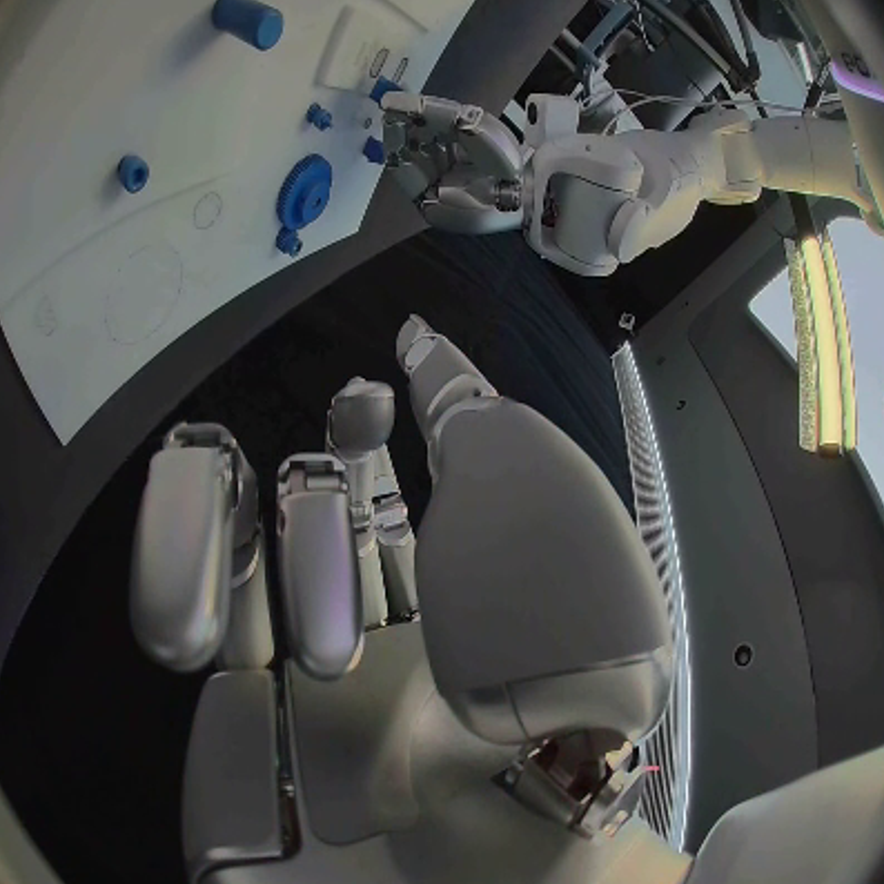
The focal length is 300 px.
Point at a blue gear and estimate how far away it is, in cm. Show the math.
Pixel: (306, 190)
Edge pixels: (287, 229), (322, 159)
Apparent size = √((322 − 287)² + (229 − 159)²) = 78 px
Actual size ≈ 5.7 cm
Depth = focal length × actual size ÷ apparent size = 300 × 5.7 ÷ 78 = 21.9 cm
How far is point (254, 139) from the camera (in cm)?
13.8
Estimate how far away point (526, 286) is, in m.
2.039
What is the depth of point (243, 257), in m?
0.208
